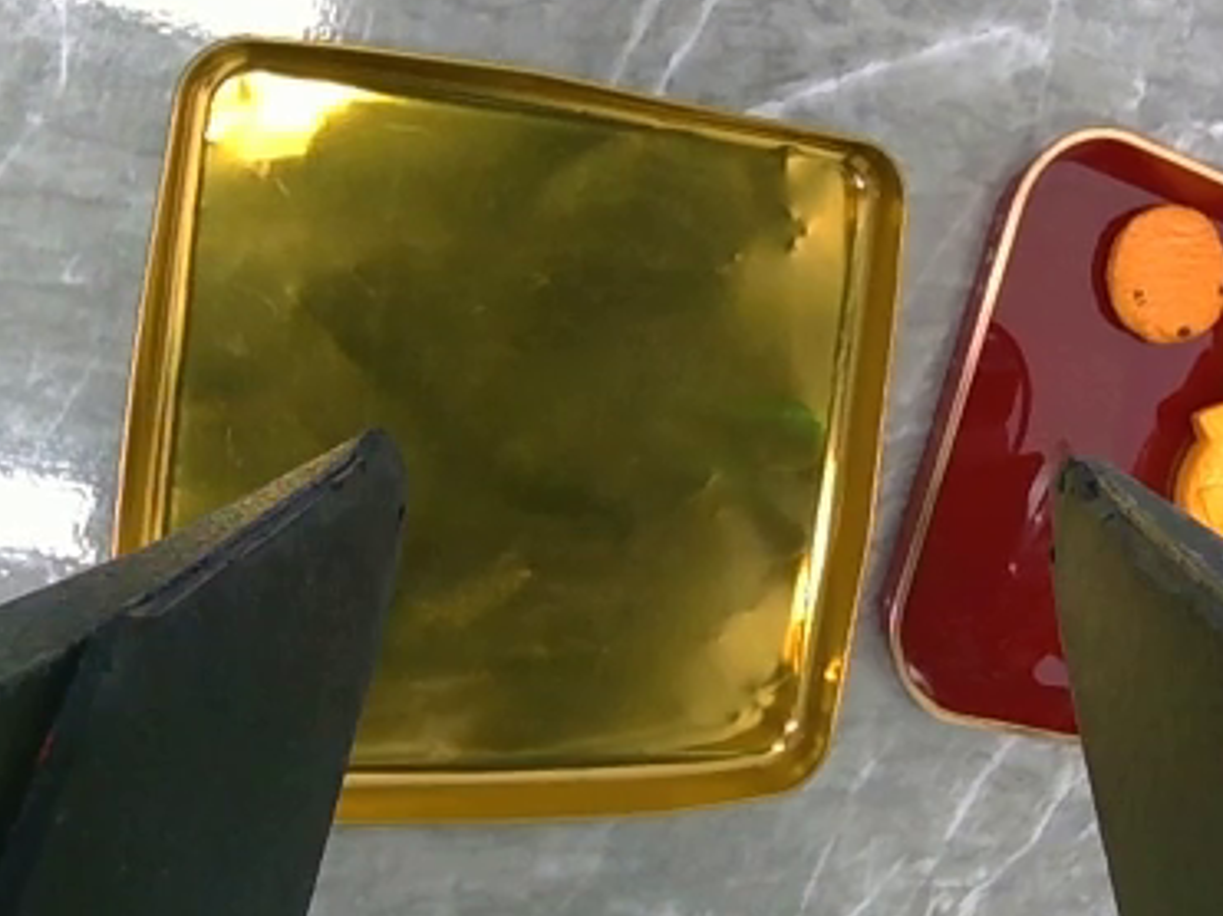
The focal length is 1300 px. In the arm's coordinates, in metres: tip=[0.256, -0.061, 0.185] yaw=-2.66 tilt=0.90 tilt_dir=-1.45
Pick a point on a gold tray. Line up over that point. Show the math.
Gold tray: at (515, 317)
Where the gripper would land: (455, 355)
Error right in the image ≈ 0.014 m
Error up in the image ≈ 0.009 m
Image right, in the arm's axes = (cos(yaw), sin(yaw)) = (cos(-2.66), sin(-2.66)) = (-0.886, -0.463)
Image up, in the arm's axes = (-sin(yaw), cos(yaw)) = (0.463, -0.886)
Move = error right × image right + error up × image up = 0.014 × (-0.886, -0.463) + 0.009 × (0.463, -0.886) = (-0.008, -0.014) m
Goal = tip + move = (0.256, -0.061) + (-0.008, -0.014) = (0.248, -0.075) m
Length of the move = √((-0.008)² + (-0.014)²) = 0.016 m
Lined up already (within 0.02 m)? 0.016 < 0.02, so yes
